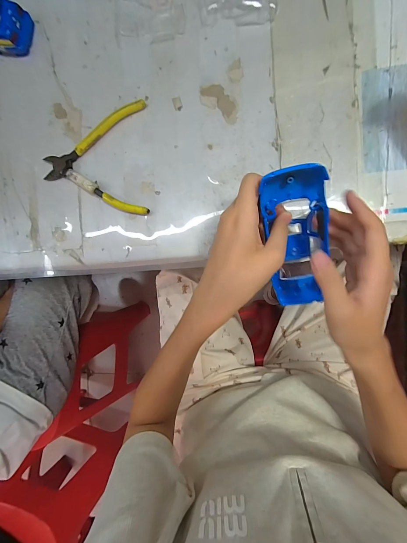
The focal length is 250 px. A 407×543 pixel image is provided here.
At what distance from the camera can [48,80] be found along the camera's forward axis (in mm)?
322

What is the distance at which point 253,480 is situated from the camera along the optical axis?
0.832ft

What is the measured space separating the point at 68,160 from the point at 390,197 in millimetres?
376

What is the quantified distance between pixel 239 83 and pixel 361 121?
0.461ft

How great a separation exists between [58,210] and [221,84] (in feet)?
0.836

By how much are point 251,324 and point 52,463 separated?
1100 millimetres

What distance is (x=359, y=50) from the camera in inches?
10.22

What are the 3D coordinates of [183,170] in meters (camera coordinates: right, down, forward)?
(-0.024, -0.121, 0.295)

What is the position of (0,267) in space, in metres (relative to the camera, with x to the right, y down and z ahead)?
(-0.280, -0.005, 0.338)

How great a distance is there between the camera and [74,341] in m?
0.598

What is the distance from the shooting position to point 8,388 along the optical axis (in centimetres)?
49.7

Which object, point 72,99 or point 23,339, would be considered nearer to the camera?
point 72,99

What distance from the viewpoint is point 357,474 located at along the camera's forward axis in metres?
0.266

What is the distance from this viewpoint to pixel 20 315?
516mm

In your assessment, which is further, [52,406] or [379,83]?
[52,406]

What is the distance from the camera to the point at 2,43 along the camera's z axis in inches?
12.19

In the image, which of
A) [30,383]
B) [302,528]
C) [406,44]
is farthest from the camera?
[30,383]

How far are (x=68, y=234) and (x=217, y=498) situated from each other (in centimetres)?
33.6

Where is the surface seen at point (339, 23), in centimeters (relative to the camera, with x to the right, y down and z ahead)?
(14.6, -26.6, 26.3)

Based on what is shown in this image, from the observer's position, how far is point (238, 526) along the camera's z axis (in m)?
0.210

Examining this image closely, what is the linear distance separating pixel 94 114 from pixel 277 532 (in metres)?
0.478

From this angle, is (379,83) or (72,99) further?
(72,99)

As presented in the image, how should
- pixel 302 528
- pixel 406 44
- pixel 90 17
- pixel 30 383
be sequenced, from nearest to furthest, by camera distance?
pixel 302 528
pixel 406 44
pixel 90 17
pixel 30 383
